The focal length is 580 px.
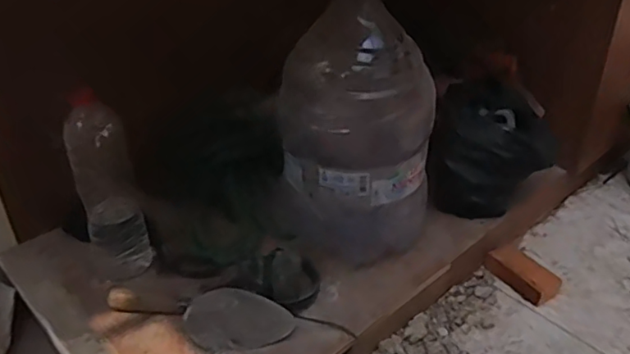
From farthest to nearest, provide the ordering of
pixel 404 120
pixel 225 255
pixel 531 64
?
pixel 531 64, pixel 225 255, pixel 404 120

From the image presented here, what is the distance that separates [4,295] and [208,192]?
1.216 feet

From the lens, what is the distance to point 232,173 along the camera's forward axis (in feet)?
3.598

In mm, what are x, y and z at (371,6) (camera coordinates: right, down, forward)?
(78, -238, 809)

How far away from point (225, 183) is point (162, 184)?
0.117 meters

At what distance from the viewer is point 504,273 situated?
1026 mm

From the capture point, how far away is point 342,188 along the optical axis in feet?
2.807

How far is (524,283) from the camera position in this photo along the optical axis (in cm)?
100.3

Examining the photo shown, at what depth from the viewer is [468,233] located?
104.0cm

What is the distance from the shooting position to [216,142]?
1.110 meters

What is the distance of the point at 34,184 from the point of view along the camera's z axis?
1.007 metres

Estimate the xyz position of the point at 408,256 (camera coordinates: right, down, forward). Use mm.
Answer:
(156, 134, 969)

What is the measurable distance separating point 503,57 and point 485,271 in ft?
1.352

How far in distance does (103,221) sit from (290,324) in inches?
13.17

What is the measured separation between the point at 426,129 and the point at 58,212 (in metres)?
0.669

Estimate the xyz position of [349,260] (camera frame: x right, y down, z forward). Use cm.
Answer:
(5.6, 13.6, 93.4)

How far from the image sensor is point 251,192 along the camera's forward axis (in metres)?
1.086

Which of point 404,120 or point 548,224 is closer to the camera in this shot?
point 404,120

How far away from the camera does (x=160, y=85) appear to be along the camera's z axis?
1.116 metres

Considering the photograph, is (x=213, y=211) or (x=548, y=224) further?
(x=548, y=224)

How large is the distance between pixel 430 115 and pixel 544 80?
0.430 meters

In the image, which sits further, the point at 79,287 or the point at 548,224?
the point at 548,224

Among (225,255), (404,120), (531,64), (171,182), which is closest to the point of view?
(404,120)
